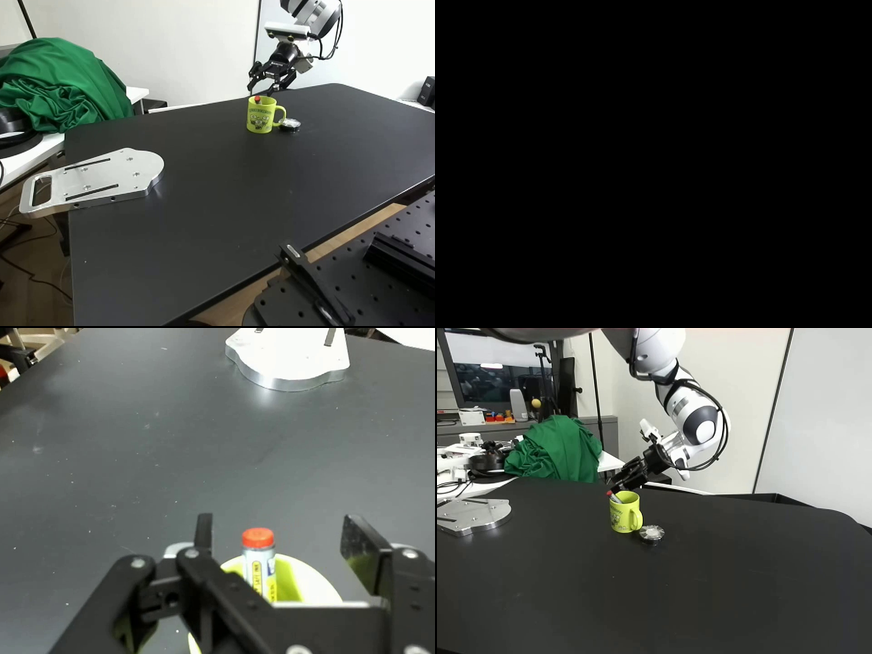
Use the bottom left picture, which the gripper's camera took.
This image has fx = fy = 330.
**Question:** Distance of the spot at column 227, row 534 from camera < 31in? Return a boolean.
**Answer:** true

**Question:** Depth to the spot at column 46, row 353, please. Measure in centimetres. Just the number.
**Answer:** 53.6

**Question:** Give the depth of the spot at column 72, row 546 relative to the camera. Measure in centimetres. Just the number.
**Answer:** 30.8

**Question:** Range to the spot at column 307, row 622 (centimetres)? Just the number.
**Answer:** 8.9

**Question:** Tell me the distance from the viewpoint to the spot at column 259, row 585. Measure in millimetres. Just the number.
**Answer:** 158

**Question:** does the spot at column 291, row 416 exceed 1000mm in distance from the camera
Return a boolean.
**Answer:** false

